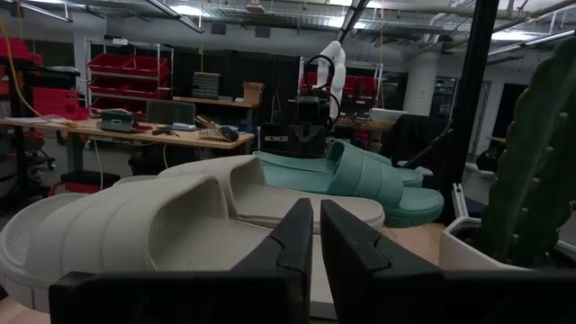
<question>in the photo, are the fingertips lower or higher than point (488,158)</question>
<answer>Lower.</answer>
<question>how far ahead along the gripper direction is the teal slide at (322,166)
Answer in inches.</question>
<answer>13.3 in.</answer>
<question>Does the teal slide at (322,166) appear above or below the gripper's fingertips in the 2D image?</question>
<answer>Above.</answer>
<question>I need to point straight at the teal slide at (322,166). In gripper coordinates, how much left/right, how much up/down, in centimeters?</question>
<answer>Right 4.1 cm / down 10.5 cm.</answer>
